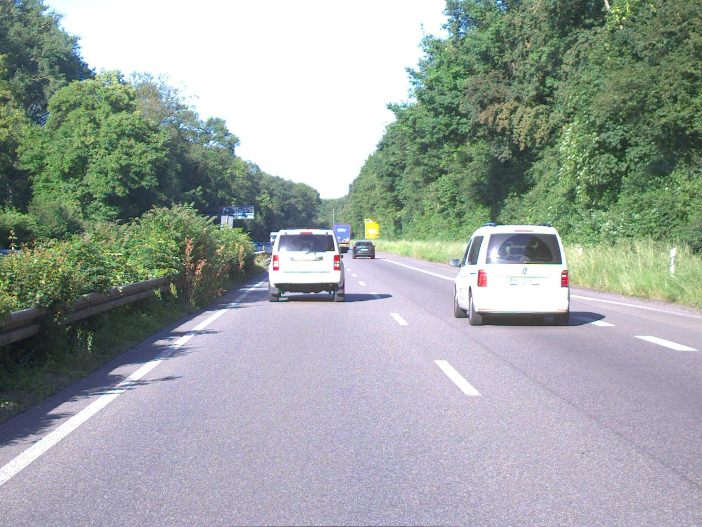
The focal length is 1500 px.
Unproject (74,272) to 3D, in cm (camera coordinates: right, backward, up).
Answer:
(-311, -1690, -9)

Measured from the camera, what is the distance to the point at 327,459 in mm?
10502

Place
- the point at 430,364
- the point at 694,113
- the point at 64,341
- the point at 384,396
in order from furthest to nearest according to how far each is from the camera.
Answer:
the point at 694,113 → the point at 430,364 → the point at 64,341 → the point at 384,396

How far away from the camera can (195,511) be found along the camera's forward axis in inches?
331

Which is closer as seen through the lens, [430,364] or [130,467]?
[130,467]

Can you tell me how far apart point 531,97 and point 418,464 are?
71035 mm

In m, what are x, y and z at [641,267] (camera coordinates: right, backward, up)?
(7.92, -41.06, -0.11)

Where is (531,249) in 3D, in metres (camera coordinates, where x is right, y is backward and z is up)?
(3.04, -25.28, 0.24)

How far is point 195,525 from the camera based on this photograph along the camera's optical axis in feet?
26.1

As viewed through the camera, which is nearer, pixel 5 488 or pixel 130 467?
pixel 5 488

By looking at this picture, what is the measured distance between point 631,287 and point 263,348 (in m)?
23.1

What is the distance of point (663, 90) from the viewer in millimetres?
45110

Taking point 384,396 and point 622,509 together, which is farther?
point 384,396

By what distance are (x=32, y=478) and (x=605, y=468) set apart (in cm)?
380

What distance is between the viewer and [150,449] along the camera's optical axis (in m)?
11.0

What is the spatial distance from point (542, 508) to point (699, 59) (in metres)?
37.1

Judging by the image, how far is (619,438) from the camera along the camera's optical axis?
11.6 meters

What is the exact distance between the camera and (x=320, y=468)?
10072mm

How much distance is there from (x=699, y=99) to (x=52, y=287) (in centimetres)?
3104

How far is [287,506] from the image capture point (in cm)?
858

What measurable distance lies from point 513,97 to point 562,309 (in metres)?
55.8

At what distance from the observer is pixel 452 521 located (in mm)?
8197

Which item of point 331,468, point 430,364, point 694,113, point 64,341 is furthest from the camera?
point 694,113
